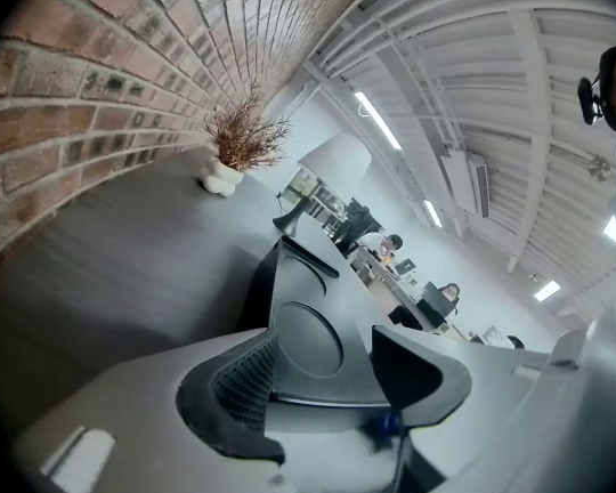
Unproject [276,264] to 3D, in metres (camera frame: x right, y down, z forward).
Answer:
(-0.042, 0.024, 0.231)

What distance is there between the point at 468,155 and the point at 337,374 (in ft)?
9.86

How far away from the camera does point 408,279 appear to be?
168.3cm

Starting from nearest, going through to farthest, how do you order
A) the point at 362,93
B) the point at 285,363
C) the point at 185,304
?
1. the point at 285,363
2. the point at 185,304
3. the point at 362,93

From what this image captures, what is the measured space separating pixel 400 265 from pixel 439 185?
2.42 m

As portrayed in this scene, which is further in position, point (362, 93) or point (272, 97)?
point (272, 97)

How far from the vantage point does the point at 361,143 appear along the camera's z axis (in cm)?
44.7

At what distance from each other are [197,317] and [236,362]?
0.14 m

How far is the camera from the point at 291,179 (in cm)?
356.5

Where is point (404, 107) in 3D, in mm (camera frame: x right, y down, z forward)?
(1413, -2079, 1899)

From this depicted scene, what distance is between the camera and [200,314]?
0.18 metres

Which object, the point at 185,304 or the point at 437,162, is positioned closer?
the point at 185,304

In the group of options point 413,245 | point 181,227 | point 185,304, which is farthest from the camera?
point 413,245

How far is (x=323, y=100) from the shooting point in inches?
107.48

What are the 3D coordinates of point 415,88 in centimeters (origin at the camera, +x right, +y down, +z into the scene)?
(136.3, -205.2, 147.4)

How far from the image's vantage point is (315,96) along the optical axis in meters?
2.67

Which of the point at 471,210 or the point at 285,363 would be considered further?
the point at 471,210

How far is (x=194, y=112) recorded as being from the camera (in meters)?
0.54

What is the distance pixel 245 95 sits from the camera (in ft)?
3.31

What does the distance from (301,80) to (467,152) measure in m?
3.01

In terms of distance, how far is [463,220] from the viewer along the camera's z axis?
3.23 meters

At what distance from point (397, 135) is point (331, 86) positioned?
4.922 ft

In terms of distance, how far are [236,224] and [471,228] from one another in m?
5.16
